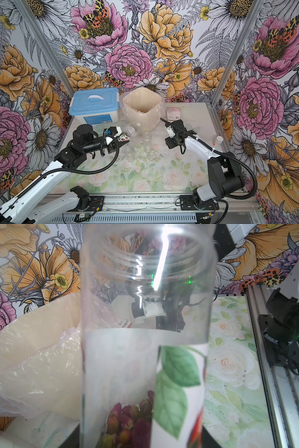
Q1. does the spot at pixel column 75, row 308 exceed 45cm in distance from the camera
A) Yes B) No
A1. B)

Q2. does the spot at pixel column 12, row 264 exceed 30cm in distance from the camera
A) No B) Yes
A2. B)

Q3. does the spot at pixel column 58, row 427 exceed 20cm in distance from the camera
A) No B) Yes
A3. B)

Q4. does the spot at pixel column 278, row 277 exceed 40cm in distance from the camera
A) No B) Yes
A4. B)

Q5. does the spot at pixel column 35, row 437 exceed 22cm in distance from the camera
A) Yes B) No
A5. A)

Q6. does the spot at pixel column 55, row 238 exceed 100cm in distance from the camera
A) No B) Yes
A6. A)

